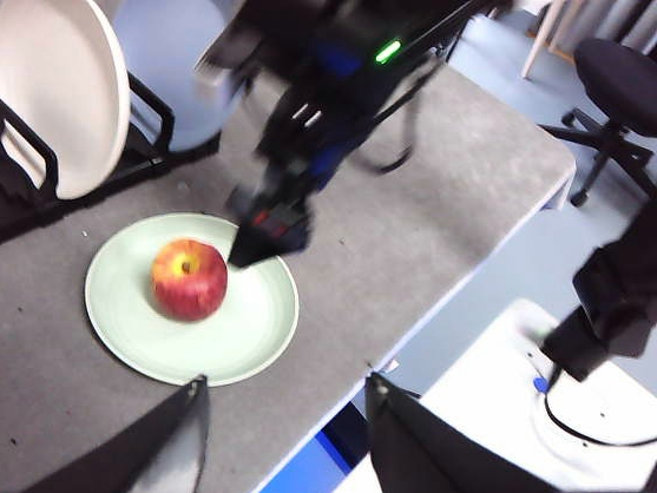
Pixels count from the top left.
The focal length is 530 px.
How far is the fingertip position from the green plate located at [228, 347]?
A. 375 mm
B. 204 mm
A

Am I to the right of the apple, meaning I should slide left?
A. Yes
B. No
A

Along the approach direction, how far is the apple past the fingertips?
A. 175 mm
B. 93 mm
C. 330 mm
C

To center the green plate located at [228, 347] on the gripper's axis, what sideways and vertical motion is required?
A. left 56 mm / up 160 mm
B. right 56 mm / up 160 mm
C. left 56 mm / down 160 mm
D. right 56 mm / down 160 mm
C

